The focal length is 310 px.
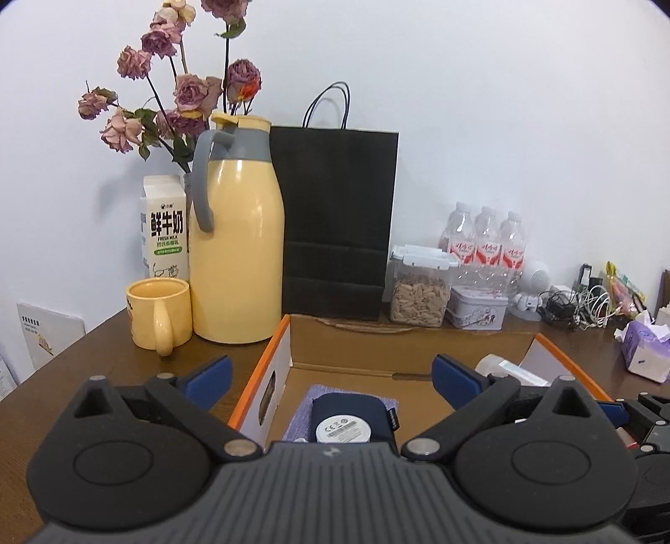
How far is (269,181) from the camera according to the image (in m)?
0.399

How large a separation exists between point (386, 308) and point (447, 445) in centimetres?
53.6

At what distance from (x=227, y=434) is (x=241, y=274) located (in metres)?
0.345

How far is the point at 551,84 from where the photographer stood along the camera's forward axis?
507 mm

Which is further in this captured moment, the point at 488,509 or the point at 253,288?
the point at 253,288

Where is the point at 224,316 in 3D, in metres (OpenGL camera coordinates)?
(-0.145, -0.049, -0.399)

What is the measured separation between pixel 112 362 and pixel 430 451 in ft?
1.332

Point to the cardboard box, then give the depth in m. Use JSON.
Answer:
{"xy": [356, 347], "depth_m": 0.361}

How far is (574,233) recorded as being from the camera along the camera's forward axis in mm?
606

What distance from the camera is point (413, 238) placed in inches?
24.65

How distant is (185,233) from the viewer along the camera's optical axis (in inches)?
19.04

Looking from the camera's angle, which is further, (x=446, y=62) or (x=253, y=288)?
(x=446, y=62)

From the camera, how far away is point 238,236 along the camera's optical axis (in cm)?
37.9

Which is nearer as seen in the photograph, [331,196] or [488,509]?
[488,509]

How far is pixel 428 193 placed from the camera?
60.0 centimetres

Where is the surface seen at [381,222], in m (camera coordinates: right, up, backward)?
(0.080, 0.094, -0.503)

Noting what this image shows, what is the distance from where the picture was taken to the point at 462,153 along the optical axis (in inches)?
22.63

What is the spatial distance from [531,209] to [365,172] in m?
0.415
